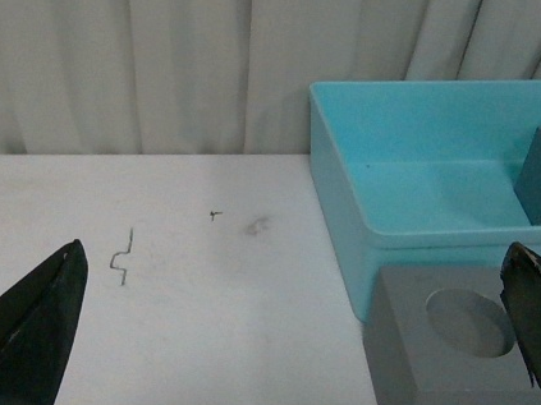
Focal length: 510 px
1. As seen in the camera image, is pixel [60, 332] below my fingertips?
Yes
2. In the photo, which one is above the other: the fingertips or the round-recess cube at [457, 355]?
The fingertips
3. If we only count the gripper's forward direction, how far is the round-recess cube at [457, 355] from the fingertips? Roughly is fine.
Around 0.11 m
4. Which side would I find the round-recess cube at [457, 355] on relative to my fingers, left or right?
Right
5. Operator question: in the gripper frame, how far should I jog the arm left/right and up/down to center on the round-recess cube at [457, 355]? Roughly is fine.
0.11 m to the right, 0.18 m down
